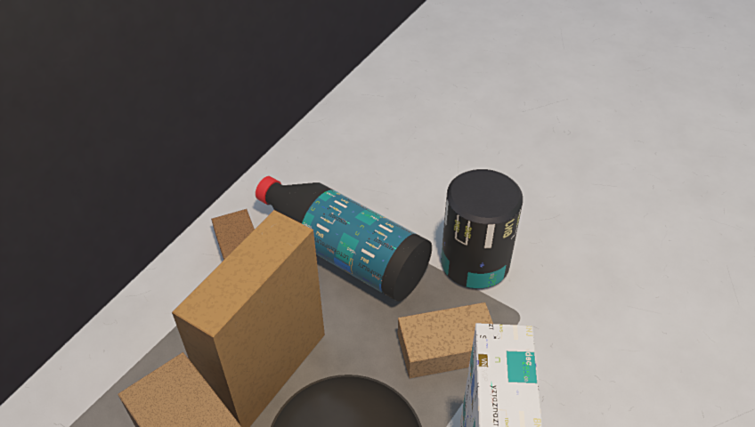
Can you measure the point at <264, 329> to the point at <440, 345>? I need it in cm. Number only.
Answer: 17.3
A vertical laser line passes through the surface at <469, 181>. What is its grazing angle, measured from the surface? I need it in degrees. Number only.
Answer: 90
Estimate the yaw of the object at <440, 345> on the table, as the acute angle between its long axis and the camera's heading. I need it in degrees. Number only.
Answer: 79
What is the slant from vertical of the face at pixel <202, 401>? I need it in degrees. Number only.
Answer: 90
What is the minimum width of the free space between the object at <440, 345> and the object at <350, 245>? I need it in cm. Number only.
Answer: 2.6
